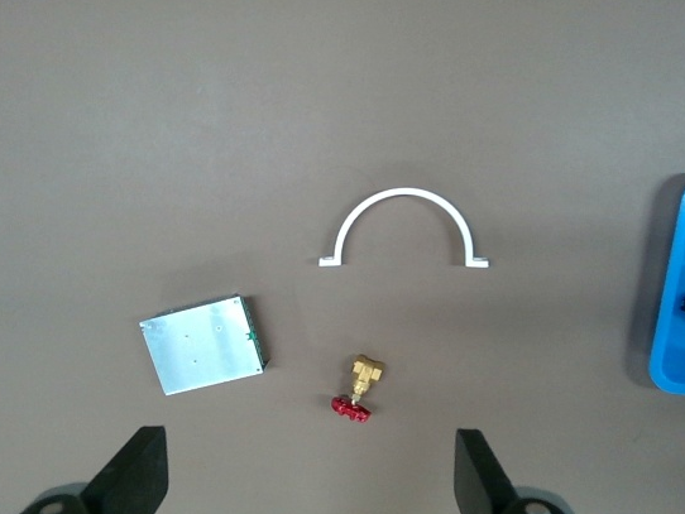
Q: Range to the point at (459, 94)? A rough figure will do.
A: 567 mm
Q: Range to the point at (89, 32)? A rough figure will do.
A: 576 mm
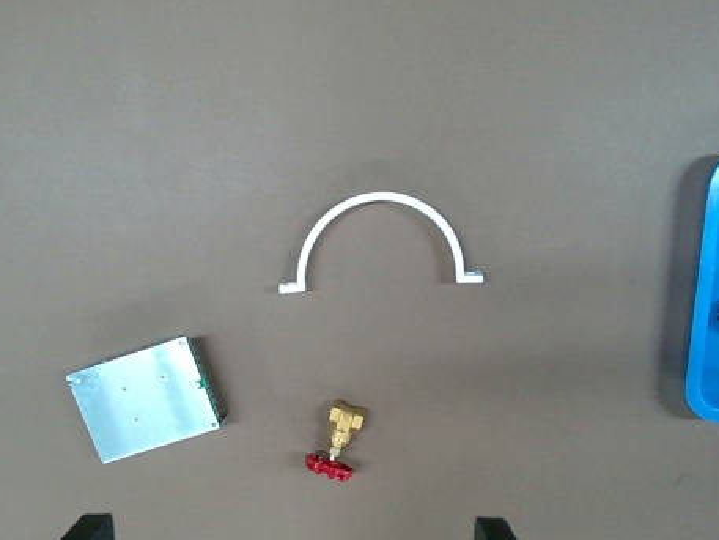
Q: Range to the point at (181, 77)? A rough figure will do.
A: 598 mm
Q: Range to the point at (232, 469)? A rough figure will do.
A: 634 mm
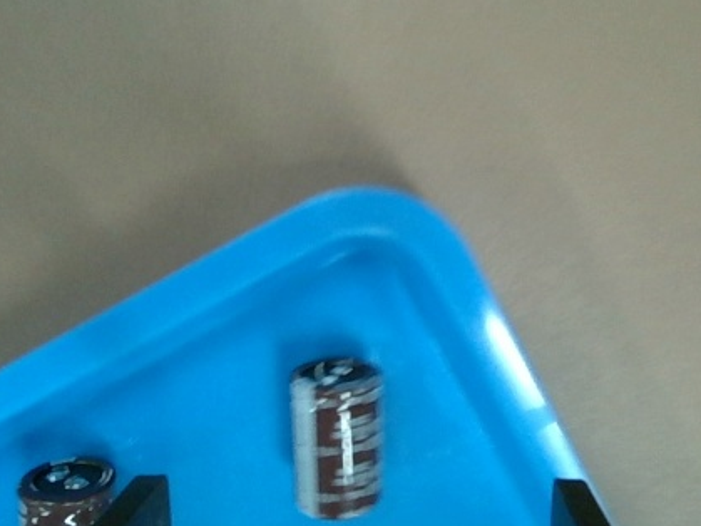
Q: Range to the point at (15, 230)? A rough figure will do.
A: 219 mm
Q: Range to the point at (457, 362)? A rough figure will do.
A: 221 mm
